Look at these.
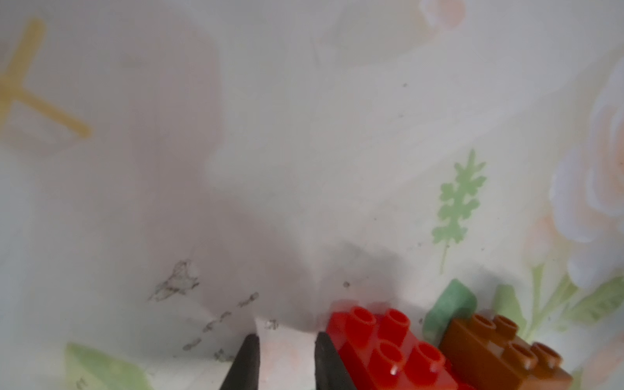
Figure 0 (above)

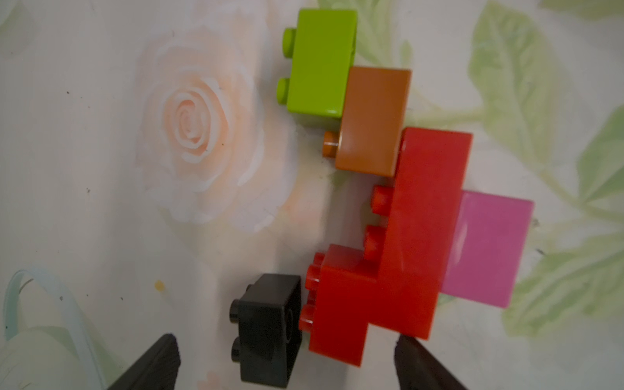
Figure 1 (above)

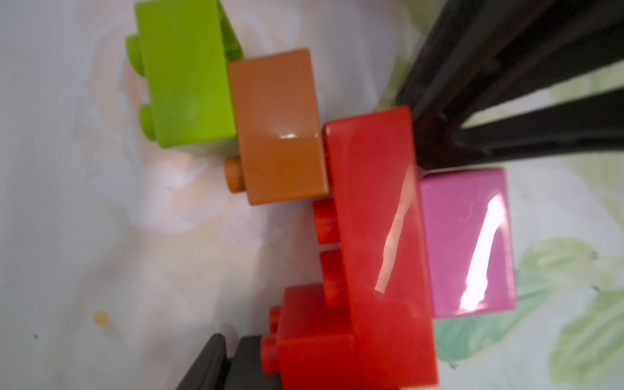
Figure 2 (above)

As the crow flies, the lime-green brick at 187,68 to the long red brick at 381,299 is 7 cm.
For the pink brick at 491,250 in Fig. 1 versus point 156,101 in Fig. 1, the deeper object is point 156,101 in Fig. 1.
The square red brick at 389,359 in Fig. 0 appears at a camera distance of 9 cm.
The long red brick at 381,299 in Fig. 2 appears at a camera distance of 7 cm.
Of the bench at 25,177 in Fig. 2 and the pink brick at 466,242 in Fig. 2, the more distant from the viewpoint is the bench.
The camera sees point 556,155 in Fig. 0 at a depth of 12 cm.
